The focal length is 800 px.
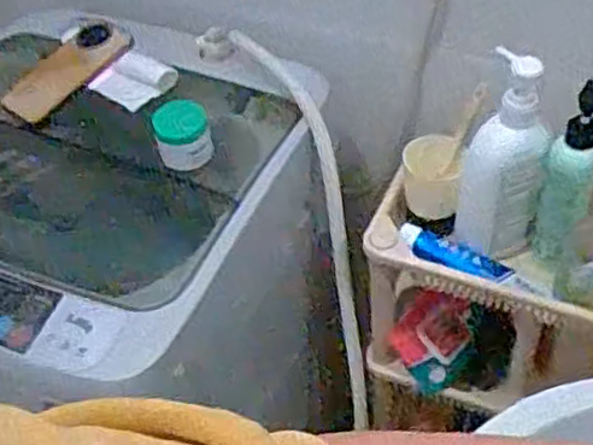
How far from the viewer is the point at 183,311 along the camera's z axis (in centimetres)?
80.5

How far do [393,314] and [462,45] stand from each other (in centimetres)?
35.4

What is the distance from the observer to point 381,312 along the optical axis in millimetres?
1052

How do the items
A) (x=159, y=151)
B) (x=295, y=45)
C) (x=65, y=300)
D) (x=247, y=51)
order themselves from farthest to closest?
(x=295, y=45), (x=247, y=51), (x=159, y=151), (x=65, y=300)

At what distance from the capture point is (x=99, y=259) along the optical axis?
0.971m

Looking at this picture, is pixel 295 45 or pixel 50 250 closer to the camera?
pixel 50 250

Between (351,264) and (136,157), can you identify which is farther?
(351,264)

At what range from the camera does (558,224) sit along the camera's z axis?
86.0cm

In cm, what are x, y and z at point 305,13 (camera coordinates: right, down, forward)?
(1.2, -27.9, 107.1)

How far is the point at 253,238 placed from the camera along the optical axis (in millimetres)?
1004

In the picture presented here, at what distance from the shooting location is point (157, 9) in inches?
47.89

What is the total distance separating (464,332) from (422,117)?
11.80 inches

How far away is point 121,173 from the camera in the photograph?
921 mm

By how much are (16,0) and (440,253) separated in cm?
78.0

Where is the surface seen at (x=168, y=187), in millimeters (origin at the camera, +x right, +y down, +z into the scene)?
(-146, -40, 912)

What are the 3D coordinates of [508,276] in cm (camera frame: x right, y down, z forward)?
(23.4, 6.0, 89.0)

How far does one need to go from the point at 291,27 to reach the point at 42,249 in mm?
437

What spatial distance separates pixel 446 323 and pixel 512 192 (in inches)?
9.21

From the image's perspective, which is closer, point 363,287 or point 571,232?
point 571,232

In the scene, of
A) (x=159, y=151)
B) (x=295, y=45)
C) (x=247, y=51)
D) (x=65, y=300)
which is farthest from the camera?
(x=295, y=45)

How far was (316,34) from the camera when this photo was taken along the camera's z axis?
110.0 cm

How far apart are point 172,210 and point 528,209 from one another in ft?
1.309

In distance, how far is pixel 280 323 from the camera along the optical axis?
3.458ft
